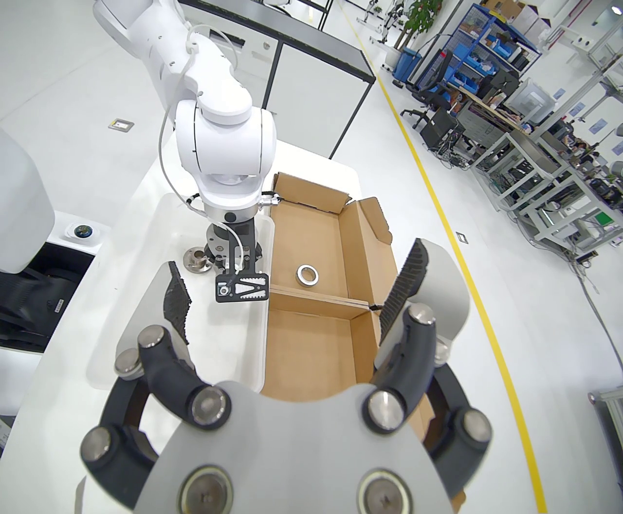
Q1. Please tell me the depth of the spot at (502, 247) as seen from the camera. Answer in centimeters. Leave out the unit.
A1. 245.0

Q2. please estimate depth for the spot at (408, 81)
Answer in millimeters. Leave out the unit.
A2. 5015

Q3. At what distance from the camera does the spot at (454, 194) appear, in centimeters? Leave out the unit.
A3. 273.4

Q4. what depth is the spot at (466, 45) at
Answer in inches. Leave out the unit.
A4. 154.2

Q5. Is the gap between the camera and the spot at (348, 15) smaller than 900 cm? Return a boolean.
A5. true

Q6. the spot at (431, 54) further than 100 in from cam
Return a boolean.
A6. true

